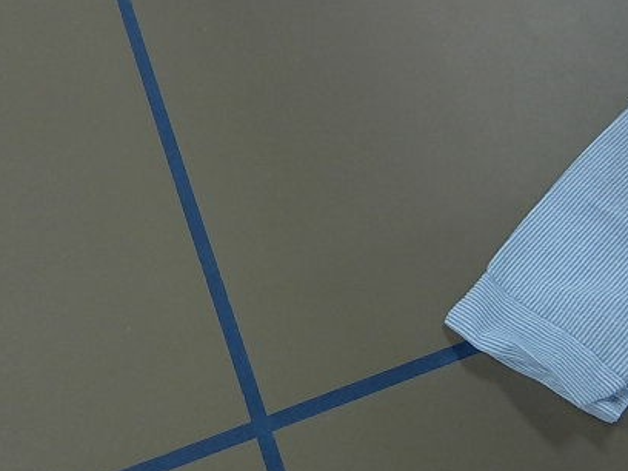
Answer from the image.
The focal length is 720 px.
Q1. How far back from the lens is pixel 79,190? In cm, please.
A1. Roughly 50.0 cm.

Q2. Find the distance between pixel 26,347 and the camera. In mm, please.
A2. Maybe 457 mm.

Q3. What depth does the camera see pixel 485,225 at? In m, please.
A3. I'd estimate 0.475 m.

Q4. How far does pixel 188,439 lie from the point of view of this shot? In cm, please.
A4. Depth: 42.9 cm.

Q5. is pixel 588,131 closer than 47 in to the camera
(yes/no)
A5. yes

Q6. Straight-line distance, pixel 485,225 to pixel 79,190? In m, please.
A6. It comes to 0.278 m.

